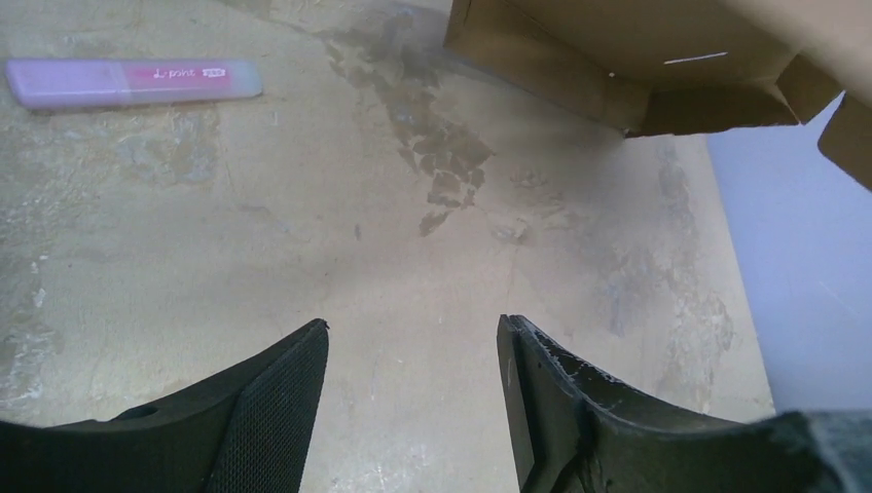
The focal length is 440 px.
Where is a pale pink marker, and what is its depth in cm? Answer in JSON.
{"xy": [52, 82], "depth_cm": 21.5}
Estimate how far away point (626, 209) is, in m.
0.524
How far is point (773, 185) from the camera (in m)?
0.677
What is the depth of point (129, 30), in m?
0.251
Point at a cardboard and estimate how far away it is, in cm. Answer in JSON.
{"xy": [680, 67], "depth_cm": 43.9}
